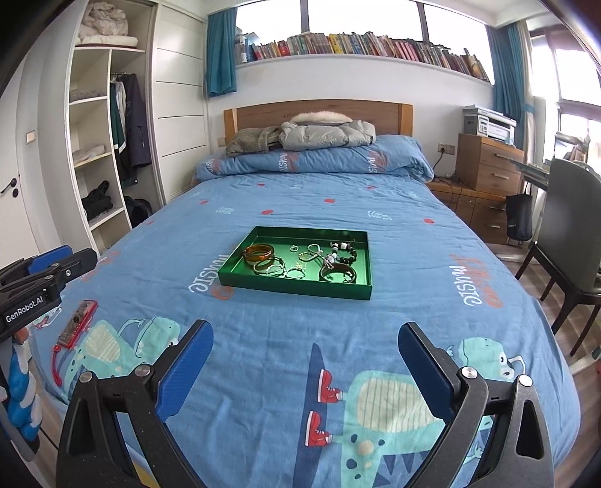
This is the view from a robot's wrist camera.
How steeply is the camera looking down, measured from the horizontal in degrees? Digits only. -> 29
